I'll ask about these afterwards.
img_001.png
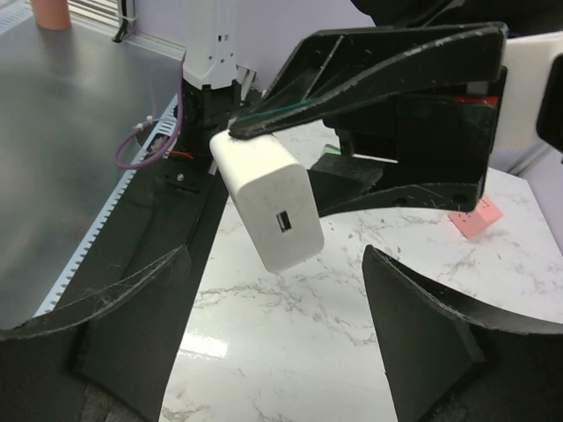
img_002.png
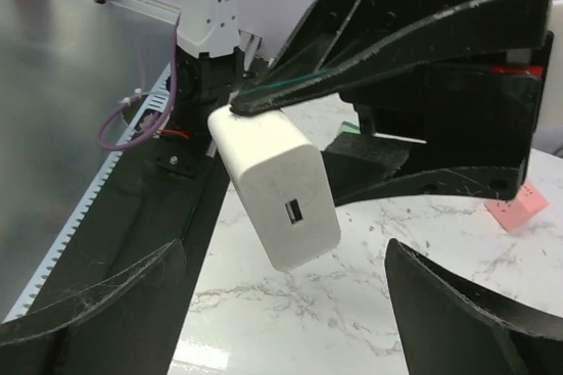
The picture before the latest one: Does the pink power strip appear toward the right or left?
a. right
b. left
a.
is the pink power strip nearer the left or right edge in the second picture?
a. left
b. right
b.
